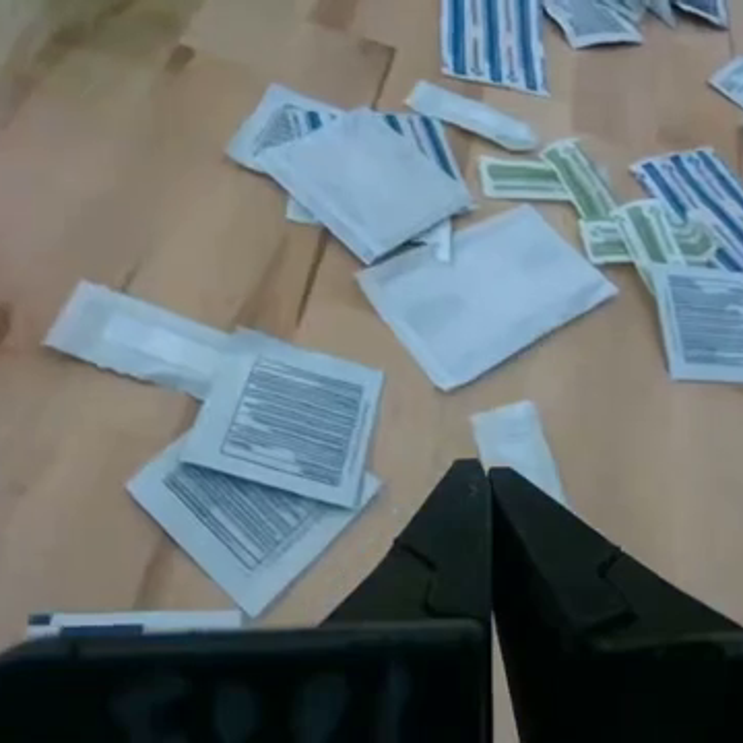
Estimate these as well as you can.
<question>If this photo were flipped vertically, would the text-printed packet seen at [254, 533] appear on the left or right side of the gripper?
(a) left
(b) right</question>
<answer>(a) left</answer>
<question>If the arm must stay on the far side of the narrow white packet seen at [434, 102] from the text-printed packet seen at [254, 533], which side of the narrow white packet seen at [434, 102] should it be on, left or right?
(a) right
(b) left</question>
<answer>(a) right</answer>
